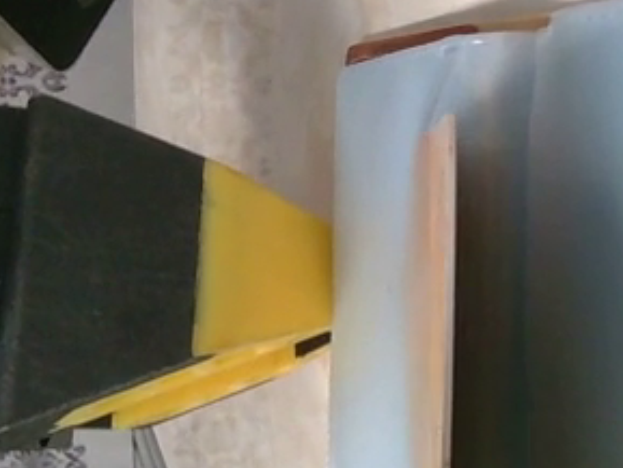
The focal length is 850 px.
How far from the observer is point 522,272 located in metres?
0.111

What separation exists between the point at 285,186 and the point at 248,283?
83 millimetres

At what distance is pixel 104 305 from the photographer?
14.7 centimetres

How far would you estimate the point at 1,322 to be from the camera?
0.149 metres

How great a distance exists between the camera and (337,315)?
0.162 metres

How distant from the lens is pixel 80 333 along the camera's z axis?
14.6 centimetres

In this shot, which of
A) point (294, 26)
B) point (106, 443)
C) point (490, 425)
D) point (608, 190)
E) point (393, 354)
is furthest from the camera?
point (106, 443)

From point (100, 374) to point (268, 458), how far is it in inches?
5.32

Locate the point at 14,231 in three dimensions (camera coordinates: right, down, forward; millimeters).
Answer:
(-49, 0, 151)

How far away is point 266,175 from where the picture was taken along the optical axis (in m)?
0.254

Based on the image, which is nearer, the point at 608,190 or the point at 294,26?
the point at 608,190

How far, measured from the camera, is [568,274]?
0.101 m

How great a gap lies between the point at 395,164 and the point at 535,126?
35mm

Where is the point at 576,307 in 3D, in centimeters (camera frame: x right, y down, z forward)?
(3.2, 0.9, 9.9)

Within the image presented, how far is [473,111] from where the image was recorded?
0.117 metres

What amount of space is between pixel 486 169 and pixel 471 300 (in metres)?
0.019

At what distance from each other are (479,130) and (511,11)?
0.019m

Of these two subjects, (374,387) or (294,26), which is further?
(294,26)

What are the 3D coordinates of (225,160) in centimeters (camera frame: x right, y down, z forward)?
(-2.9, -2.6, 30.5)

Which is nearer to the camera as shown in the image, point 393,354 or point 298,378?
point 393,354

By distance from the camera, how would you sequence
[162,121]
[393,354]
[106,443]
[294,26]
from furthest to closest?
[106,443] → [162,121] → [294,26] → [393,354]

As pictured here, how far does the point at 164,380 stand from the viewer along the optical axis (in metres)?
0.155

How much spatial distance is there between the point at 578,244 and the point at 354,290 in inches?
2.40
